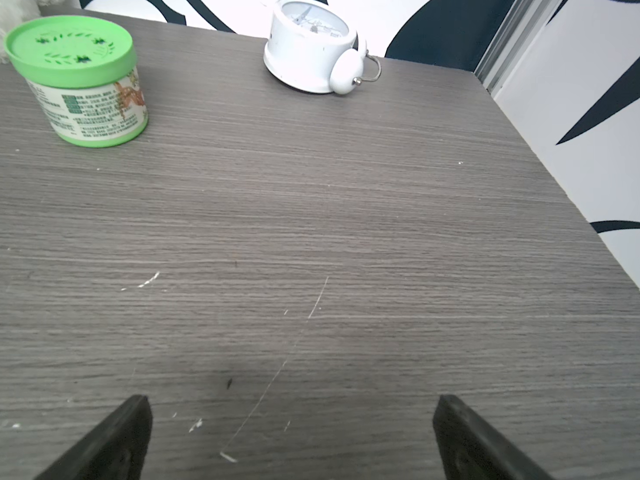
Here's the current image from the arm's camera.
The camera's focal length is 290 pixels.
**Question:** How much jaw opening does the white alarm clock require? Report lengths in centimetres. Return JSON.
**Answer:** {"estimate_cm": 10}

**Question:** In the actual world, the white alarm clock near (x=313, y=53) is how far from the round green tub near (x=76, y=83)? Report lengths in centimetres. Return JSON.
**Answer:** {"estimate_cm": 19}

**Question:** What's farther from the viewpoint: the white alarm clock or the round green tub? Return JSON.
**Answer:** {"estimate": "white alarm clock"}

